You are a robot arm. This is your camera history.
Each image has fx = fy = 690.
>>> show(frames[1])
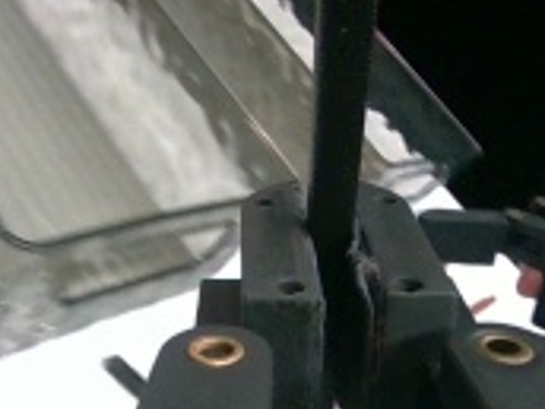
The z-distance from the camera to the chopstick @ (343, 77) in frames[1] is 79 millimeters.
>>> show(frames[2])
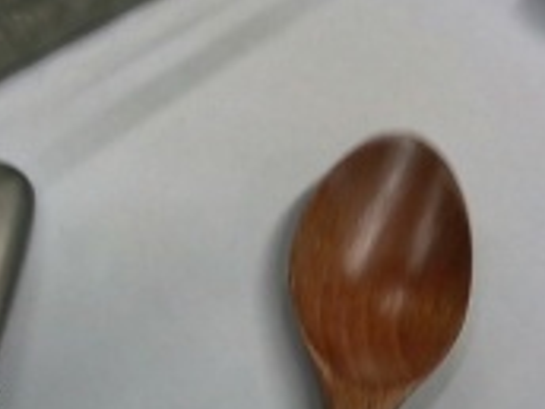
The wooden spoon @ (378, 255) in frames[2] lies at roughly 157 millimeters from the camera.
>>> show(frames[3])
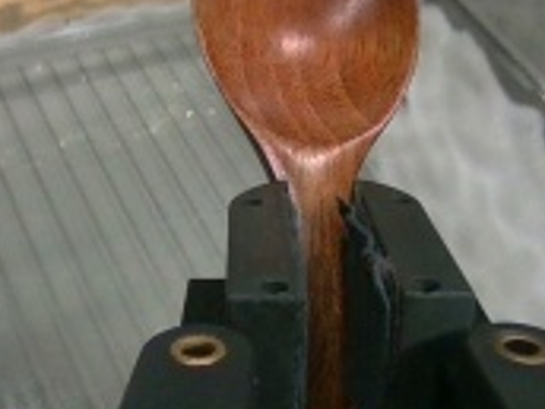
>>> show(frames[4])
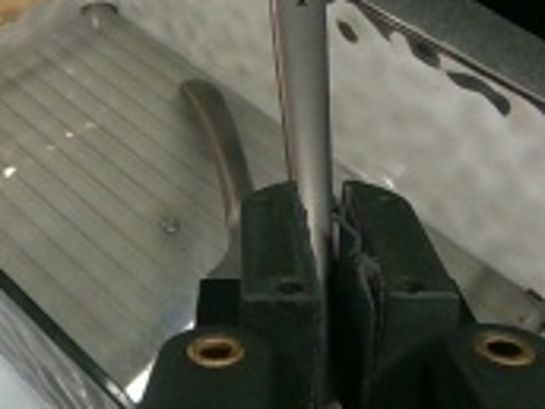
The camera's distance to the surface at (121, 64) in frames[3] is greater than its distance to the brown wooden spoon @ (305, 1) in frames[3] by 148 millimeters.
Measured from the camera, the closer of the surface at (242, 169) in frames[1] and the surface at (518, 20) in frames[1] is the surface at (242, 169) in frames[1].
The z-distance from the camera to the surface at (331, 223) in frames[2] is 160 millimeters.
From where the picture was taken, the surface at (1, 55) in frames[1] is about 365 millimeters away.
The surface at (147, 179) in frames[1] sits 366 millimeters from the camera.
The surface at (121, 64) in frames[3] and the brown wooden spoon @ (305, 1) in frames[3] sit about 161 millimeters from each other.
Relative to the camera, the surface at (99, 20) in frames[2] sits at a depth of 200 millimeters.
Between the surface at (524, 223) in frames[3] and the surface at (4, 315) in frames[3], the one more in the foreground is the surface at (4, 315) in frames[3].
